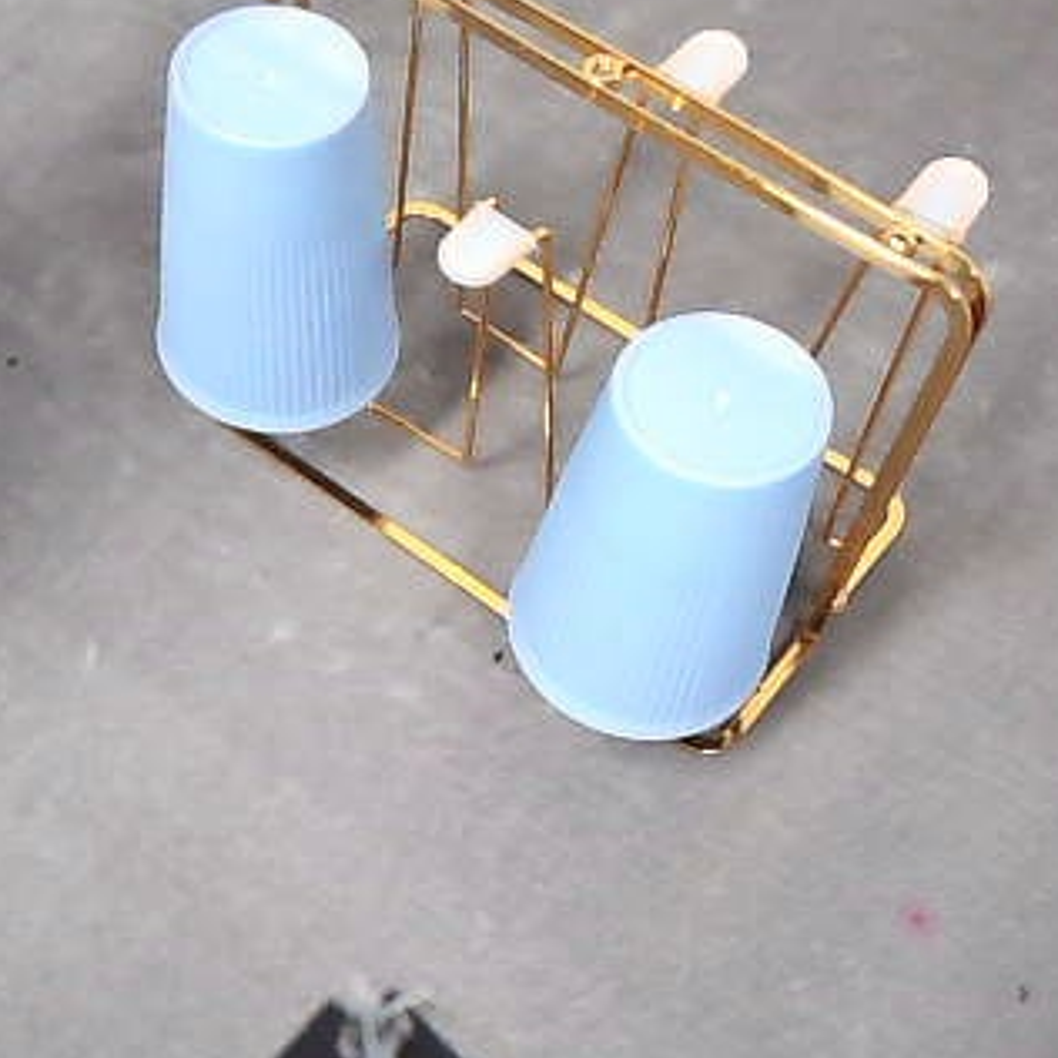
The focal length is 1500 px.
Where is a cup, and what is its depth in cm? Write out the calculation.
Position in the image: (276, 333)
Opposite edges: (162, 217), (383, 217)
Size in the image = 383 - 162 = 221 px
Actual size ≈ 6.4 cm
Distance = focal length × actual size / size in the image = 1500 × 6.4 / 221 = 43.4 cm
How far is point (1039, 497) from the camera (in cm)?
53.5
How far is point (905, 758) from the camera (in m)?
0.494
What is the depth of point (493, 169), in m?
0.598
